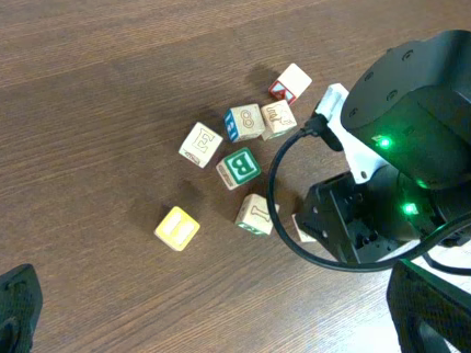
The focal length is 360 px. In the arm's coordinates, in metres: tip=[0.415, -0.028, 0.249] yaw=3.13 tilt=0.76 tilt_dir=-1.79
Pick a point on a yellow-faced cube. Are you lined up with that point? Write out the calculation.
Yellow-faced cube: at (175, 231)
Where the gripper would land, going straight down: (161, 266)
Offset right in the image ≈ 0.010 m
Offset up in the image ≈ 0.030 m
Image right, in the arm's axes = (cos(yaw), sin(yaw)) = (cos(3.13), sin(3.13)) = (-1.000, 0.012)
Image up, in the arm's axes = (-sin(yaw), cos(yaw)) = (-0.012, -1.000)
Move = offset right · image right + offset up · image up = 0.010 · (-1.000, 0.012) + 0.030 · (-0.012, -1.000) = (-0.010, -0.030) m
Goal = tip + move = (0.415, -0.028) + (-0.010, -0.030) = (0.405, -0.058) m
Distance to move = √((-0.010)² + (-0.030)²) = 0.032 m
Lined up (within 0.02 m)? 0.032 ≥ 0.02, so no
